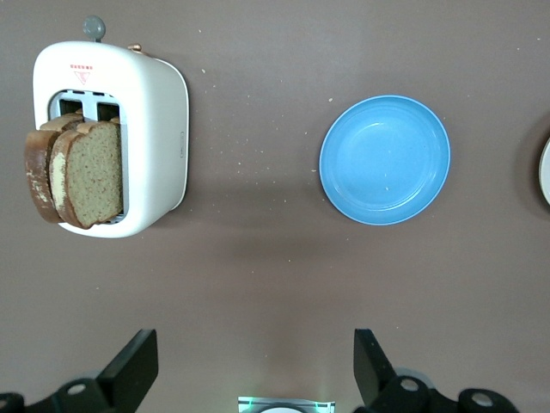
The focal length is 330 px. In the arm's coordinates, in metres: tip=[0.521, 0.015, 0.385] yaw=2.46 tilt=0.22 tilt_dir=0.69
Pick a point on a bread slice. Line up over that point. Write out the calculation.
Bread slice: at (84, 165)
Where the gripper would land: (281, 175)
Gap right in the image ≈ -0.190 m
Gap up in the image ≈ 0.055 m
Image right, in the arm's axes = (cos(yaw), sin(yaw)) = (cos(2.46), sin(2.46)) = (-0.777, 0.630)
Image up, in the arm's axes = (-sin(yaw), cos(yaw)) = (-0.630, -0.777)
Move = gap right * image right + gap up * image up = -0.190 * (-0.777, 0.630) + 0.055 * (-0.630, -0.777) = (0.113, -0.162) m
New position = tip + move = (0.521, 0.015) + (0.113, -0.162) = (0.634, -0.147) m
Length of the move = sqrt(0.113^2 + (-0.162)^2) = 0.198 m
Already lined up (within 0.02 m)? 0.198 >= 0.02, so no
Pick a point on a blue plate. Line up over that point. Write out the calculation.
Blue plate: at (384, 161)
Where the gripper would land: (281, 175)
Gap right in the image ≈ 0.162 m
Gap up in the image ≈ 0.021 m
Image right, in the arm's axes = (cos(yaw), sin(yaw)) = (cos(2.46), sin(2.46)) = (-0.777, 0.630)
Image up, in the arm's axes = (-sin(yaw), cos(yaw)) = (-0.630, -0.777)
Move = gap right * image right + gap up * image up = 0.162 * (-0.777, 0.630) + 0.021 * (-0.630, -0.777) = (-0.139, 0.086) m
New position = tip + move = (0.521, 0.015) + (-0.139, 0.086) = (0.382, 0.101) m
Length of the move = sqrt((-0.139)^2 + 0.086^2) = 0.163 m
Already lined up (within 0.02 m)? 0.163 >= 0.02, so no
